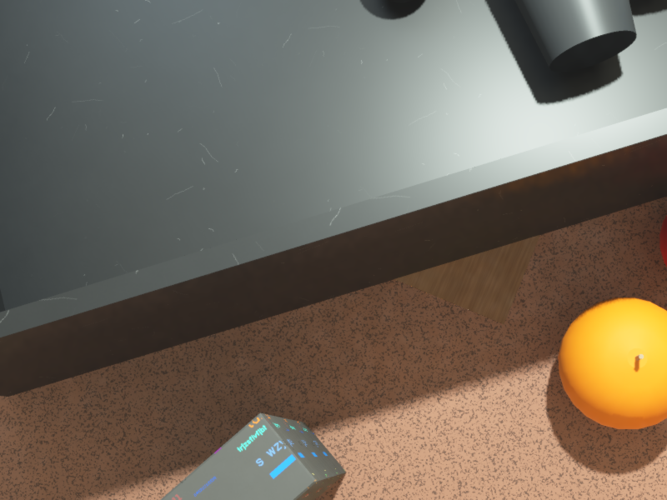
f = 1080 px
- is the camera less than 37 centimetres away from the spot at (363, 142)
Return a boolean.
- false
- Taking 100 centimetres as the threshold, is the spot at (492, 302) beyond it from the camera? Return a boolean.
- false
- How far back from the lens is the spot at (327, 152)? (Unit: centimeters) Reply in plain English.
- The distance between the camera and the spot at (327, 152) comes out to 65.7 centimetres.
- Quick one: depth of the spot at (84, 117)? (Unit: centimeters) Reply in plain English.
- The spot at (84, 117) is at a depth of 67.4 centimetres.
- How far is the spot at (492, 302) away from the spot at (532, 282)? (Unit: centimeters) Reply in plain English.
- As the crow flies, the spot at (492, 302) to the spot at (532, 282) is 2.7 centimetres.
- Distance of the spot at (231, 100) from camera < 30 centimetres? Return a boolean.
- false
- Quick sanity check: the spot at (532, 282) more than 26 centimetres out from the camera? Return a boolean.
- true
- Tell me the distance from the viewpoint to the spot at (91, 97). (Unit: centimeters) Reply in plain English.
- Measured from the camera, the spot at (91, 97) is 67.6 centimetres away.
